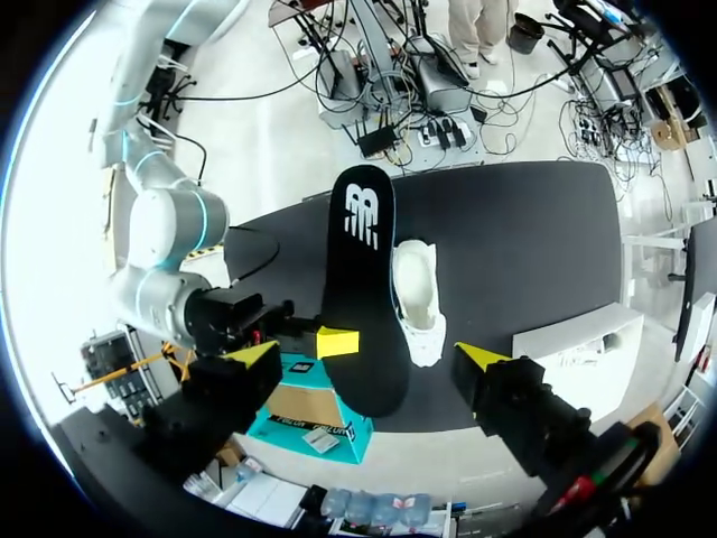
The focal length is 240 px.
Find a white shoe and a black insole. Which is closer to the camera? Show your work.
White shoe: pixel (415, 258), depth: about 43.9 cm
Black insole: pixel (370, 378), depth: about 21.9 cm
Comparison: 21.9 < 43.9
Answer: black insole
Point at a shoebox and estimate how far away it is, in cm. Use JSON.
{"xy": [303, 419], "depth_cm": 66.7}
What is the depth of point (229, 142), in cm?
156.1
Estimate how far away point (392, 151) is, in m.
1.129
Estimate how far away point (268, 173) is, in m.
1.476
